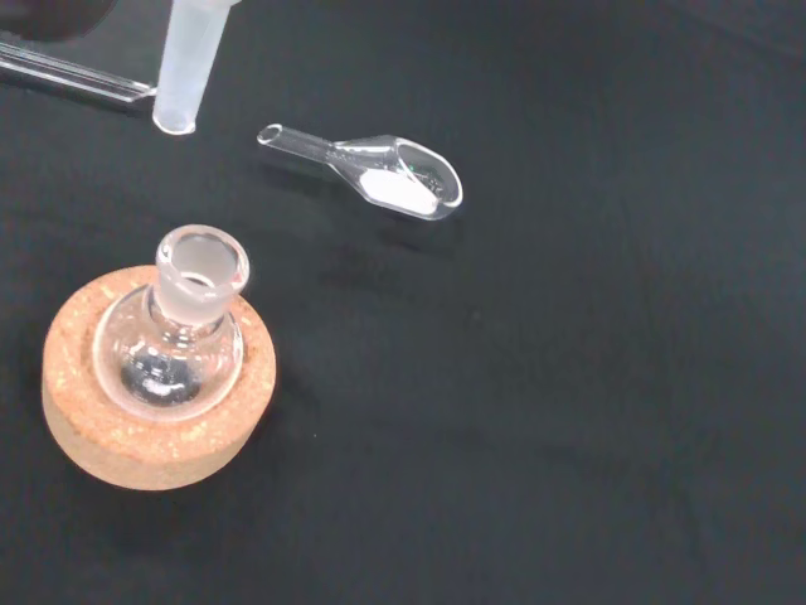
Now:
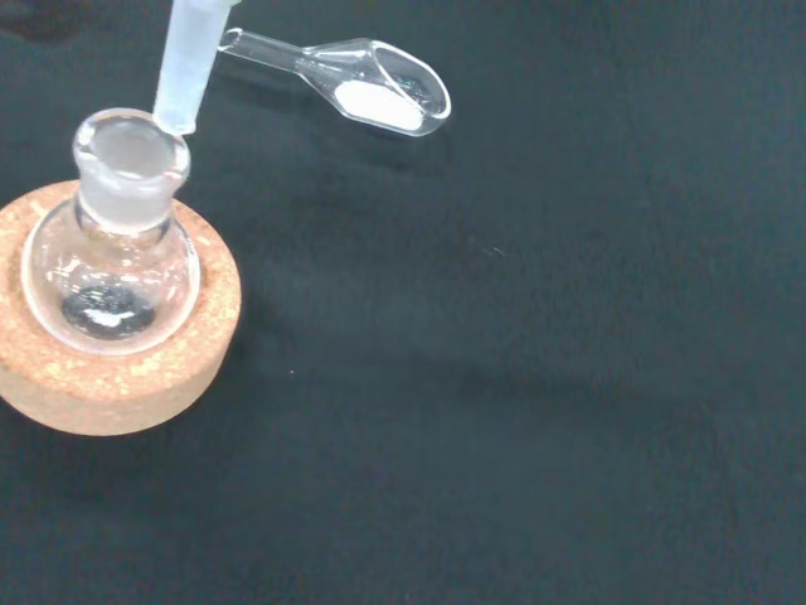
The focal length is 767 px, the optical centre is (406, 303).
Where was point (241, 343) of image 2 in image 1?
[270, 408]
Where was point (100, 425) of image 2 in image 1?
[150, 481]
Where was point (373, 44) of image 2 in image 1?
[397, 141]
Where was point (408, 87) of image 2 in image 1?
[425, 177]
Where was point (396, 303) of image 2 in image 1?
[407, 372]
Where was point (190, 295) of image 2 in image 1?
[234, 370]
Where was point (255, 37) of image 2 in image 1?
[293, 132]
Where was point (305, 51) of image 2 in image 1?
[336, 145]
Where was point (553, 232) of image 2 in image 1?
[551, 309]
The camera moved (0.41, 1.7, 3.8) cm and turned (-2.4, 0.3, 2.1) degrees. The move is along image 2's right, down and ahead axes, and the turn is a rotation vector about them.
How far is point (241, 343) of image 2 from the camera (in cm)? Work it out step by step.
Same point in image 1: (270, 408)
Lens distortion: small
Corrected for the turn = (270, 408) rotated by (2.4, -0.3, -2.1) degrees = (270, 380)
Disparity in y = 380 − 343 = 37 px
Pixels from centre = 380 − 303 = 77 px
Depth = (focal length × move down − pixels from centre × move ahead) / disparity = (767 × 1.7 − 77 × 3.8) / 37 = (1303.9 − 292.6) / 37 = 1011.3 / 37 = 27.3 cm
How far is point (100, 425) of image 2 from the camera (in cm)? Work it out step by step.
Same point in image 1: (150, 481)
Lens distortion: small
Corrected for the turn = (150, 481) rotated by (2.4, -0.3, -2.1) degrees = (154, 457)
Disparity in x = 154 − 100 = 54 px
Pixels from centre = 154 − 406 = -252 px
Depth = (focal length × move right − pixels from centre × move ahead) / disparity = (767 × 0.41 − (-252) × 3.8) / 54 = (314.47 − (-957.6)) / 54 = 1272.07 / 54 = 23.6 cm
